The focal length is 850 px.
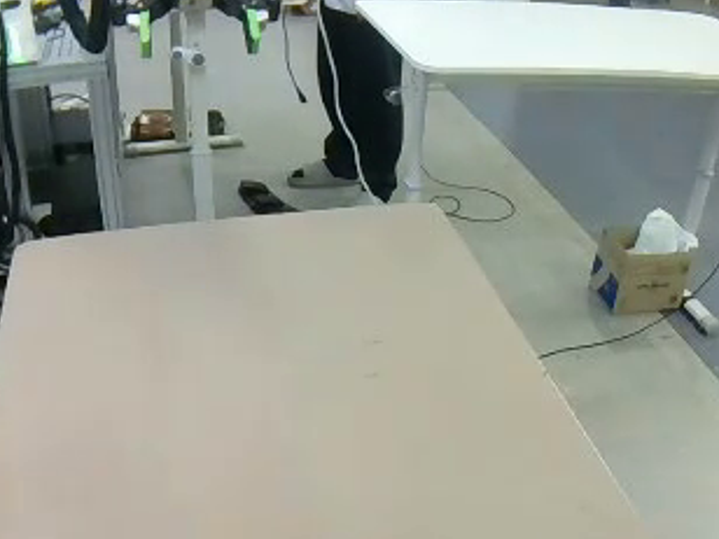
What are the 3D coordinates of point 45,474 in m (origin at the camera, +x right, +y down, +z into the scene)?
(-0.311, 0.197, 0.784)

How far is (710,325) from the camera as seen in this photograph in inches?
90.15

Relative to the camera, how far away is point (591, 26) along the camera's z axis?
6.751ft

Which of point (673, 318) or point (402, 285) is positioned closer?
point (402, 285)

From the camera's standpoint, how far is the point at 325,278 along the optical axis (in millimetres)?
1023

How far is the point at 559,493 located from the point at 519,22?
5.371 feet

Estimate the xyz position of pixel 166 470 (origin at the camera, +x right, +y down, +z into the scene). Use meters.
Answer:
(-0.183, 0.188, 0.776)

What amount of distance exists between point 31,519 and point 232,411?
0.226 m

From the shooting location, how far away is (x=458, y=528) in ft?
2.225

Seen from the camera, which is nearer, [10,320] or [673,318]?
[10,320]

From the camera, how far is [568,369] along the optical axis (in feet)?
7.170

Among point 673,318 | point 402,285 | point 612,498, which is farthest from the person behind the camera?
point 673,318

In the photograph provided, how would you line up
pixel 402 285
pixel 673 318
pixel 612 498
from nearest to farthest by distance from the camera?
1. pixel 612 498
2. pixel 402 285
3. pixel 673 318

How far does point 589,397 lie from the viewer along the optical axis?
208.5 cm

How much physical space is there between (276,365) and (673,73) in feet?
4.165

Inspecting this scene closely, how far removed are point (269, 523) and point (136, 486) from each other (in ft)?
0.474

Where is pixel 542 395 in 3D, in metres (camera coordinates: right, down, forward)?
(0.178, 0.121, 0.806)

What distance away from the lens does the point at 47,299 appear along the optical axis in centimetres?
106.7

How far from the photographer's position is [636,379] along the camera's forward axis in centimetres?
213.1

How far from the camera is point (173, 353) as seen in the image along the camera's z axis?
3.052 ft

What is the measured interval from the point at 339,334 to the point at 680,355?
1563 mm

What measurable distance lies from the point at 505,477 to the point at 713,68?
4.549ft
